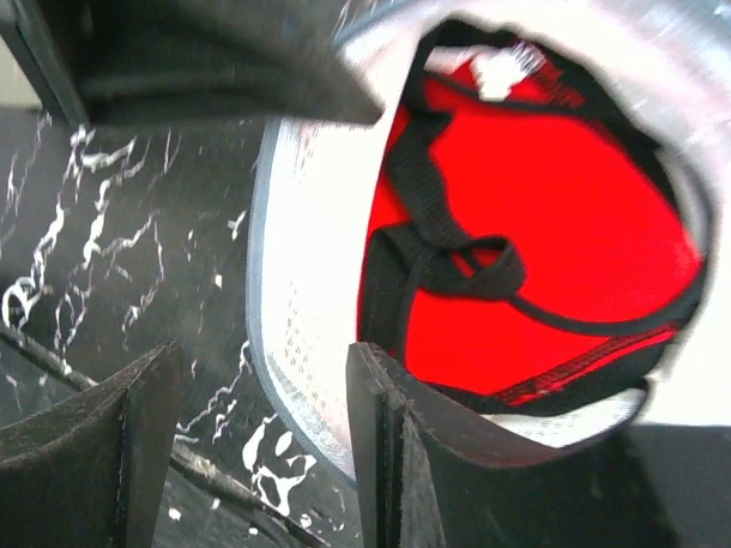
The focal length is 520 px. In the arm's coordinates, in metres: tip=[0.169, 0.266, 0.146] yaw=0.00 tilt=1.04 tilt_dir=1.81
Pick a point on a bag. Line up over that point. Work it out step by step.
Bag: pixel (312, 276)
Going straight down, the gripper lands at: (282, 352)
Offset right in the picture ≈ 0.007 m
Offset up in the picture ≈ 0.025 m
Picture right, in the arm's axes = (cos(yaw), sin(yaw)) = (cos(0.00), sin(0.00)) = (1.000, 0.000)
Picture up, in the arm's axes = (-sin(yaw), cos(yaw)) = (0.000, 1.000)
Move = offset right × picture right + offset up × picture up = 0.007 × (1.000, 0.000) + 0.025 × (0.000, 1.000) = (0.007, 0.025) m
Target = tip + move = (0.169, 0.266) + (0.007, 0.025) = (0.176, 0.291) m
Distance to move = √(0.007² + 0.025²) = 0.026 m
Lined up already (within 0.02 m)? 0.026 ≥ 0.02, so no
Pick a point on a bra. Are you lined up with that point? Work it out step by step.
Bra: pixel (563, 240)
Going straight down, the gripper lands at: (282, 352)
Offset right in the picture ≈ 0.087 m
Offset up in the picture ≈ 0.040 m
Picture right, in the arm's axes = (cos(yaw), sin(yaw)) = (cos(0.00), sin(0.00)) = (1.000, 0.000)
Picture up, in the arm's axes = (-sin(yaw), cos(yaw)) = (0.000, 1.000)
Move = offset right × picture right + offset up × picture up = 0.087 × (1.000, 0.000) + 0.040 × (0.000, 1.000) = (0.087, 0.040) m
Target = tip + move = (0.169, 0.266) + (0.087, 0.040) = (0.256, 0.306) m
Distance to move = √(0.087² + 0.040²) = 0.096 m
Lined up (within 0.02 m)? 0.096 ≥ 0.02, so no
